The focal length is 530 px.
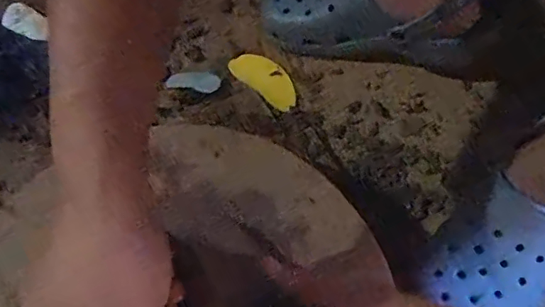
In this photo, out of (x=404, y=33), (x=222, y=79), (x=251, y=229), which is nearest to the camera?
(x=251, y=229)

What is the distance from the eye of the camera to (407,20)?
599 mm

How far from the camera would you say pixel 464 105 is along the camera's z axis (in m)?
0.657

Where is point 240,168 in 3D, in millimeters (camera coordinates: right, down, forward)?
(-32, 15, 537)

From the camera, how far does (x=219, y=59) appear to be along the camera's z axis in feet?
2.304

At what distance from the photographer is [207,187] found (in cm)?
51.5

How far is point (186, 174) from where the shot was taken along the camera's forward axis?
1.689 feet

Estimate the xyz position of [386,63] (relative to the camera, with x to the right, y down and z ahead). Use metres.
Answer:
(0.146, -0.116, 0.691)

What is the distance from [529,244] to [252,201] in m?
0.269

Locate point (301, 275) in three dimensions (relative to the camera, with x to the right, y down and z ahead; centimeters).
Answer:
(2.5, 10.7, 47.0)

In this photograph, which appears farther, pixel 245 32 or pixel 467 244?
pixel 245 32

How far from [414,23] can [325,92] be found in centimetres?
13.8

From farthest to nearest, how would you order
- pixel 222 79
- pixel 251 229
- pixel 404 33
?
pixel 222 79 > pixel 404 33 > pixel 251 229

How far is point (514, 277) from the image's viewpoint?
0.524 meters

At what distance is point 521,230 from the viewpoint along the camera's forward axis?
526mm

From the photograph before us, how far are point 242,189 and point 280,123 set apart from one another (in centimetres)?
14.7

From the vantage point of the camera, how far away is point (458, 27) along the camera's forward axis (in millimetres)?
595

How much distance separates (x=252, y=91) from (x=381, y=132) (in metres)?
0.167

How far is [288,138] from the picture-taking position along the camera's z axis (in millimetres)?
636

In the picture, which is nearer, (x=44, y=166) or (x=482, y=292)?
(x=482, y=292)

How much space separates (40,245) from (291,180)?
1.080 ft

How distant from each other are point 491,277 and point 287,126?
0.275 metres

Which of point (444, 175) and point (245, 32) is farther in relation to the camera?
point (245, 32)
